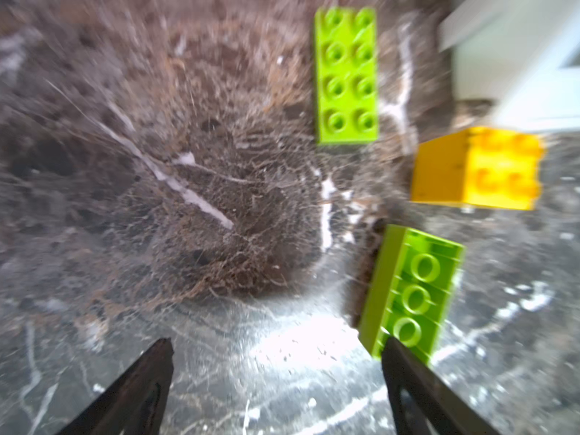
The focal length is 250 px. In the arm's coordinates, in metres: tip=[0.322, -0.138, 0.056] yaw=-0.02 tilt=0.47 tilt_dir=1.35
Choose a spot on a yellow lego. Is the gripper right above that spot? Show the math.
Yellow lego: at (475, 166)
Where the gripper would land: (264, 306)
Error right in the picture ≈ 0.090 m
Error up in the picture ≈ 0.069 m
Picture right, in the arm's axes = (cos(yaw), sin(yaw)) = (cos(-0.02), sin(-0.02)) = (1.000, -0.020)
Picture up, in the arm's axes = (-sin(yaw), cos(yaw)) = (0.020, 1.000)
Move = error right × picture right + error up × picture up = 0.090 × (1.000, -0.020) + 0.069 × (0.020, 1.000) = (0.091, 0.067) m
Goal = tip + move = (0.322, -0.138) + (0.091, 0.067) = (0.413, -0.071) m
Distance to move = √(0.091² + 0.067²) = 0.113 m
Lined up (within 0.02 m)? 0.113 ≥ 0.02, so no
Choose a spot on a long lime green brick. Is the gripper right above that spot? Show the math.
Long lime green brick: at (407, 305)
Where the gripper would land: (264, 306)
Error right in the picture ≈ 0.071 m
Error up in the picture ≈ 0.004 m
Picture right, in the arm's axes = (cos(yaw), sin(yaw)) = (cos(-0.02), sin(-0.02)) = (1.000, -0.020)
Picture up, in the arm's axes = (-sin(yaw), cos(yaw)) = (0.020, 1.000)
Move = error right × picture right + error up × picture up = 0.071 × (1.000, -0.020) + 0.004 × (0.020, 1.000) = (0.071, 0.003) m
Goal = tip + move = (0.322, -0.138) + (0.071, 0.003) = (0.393, -0.135) m
Distance to move = √(0.071² + 0.003²) = 0.071 m
Lined up (within 0.02 m)? 0.071 ≥ 0.02, so no
